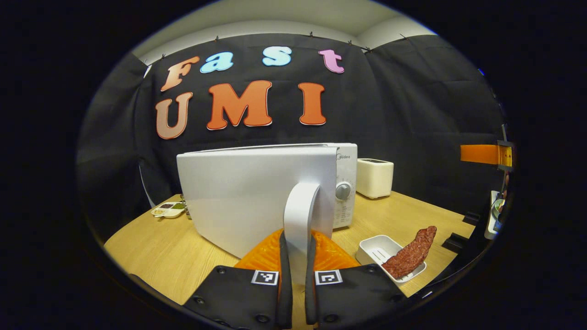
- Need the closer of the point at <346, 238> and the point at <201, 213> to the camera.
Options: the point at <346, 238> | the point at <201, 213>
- the point at <201, 213>
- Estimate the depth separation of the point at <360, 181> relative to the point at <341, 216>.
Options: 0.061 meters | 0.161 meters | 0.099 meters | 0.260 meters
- 0.260 meters
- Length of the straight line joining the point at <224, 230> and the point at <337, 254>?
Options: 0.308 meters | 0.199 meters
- 0.199 meters
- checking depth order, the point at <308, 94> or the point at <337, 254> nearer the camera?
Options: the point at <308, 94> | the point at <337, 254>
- the point at <337, 254>
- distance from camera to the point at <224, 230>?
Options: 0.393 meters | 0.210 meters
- 0.210 meters
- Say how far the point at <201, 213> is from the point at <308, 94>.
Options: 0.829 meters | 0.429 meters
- 0.829 meters
